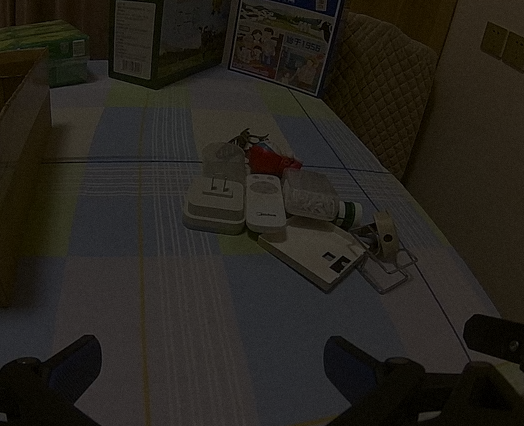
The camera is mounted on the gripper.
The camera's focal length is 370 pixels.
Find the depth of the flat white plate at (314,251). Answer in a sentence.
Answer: Relative to the camera, the flat white plate at (314,251) sits at a depth of 38.2 centimeters.
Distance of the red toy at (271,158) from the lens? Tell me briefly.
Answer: The red toy at (271,158) sits 46.6 centimeters from the camera.
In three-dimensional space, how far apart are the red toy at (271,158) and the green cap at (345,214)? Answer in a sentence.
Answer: Measured point to point, the red toy at (271,158) and the green cap at (345,214) are 11.8 centimeters apart.
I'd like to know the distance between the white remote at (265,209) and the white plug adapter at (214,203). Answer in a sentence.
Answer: In the real scene, the white remote at (265,209) and the white plug adapter at (214,203) are separated by 5.3 centimeters, point to point.
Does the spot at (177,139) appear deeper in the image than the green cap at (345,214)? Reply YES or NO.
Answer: YES
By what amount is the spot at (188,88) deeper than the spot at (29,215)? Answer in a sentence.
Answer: In this image, the spot at (188,88) is behind the spot at (29,215) by roughly 35.8 centimeters.
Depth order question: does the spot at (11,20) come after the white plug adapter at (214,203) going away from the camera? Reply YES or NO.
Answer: YES
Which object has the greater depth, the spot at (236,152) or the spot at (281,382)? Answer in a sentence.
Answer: Of the spot at (236,152) and the spot at (281,382), the more distant from the viewpoint is the spot at (236,152).
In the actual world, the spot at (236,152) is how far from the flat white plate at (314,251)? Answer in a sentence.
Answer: The spot at (236,152) and the flat white plate at (314,251) sit about 16.7 centimeters from each other.
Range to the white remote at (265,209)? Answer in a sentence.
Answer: Relative to the camera, the white remote at (265,209) sits at a depth of 39.0 centimeters.
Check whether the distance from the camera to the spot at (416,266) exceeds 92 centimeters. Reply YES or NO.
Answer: NO
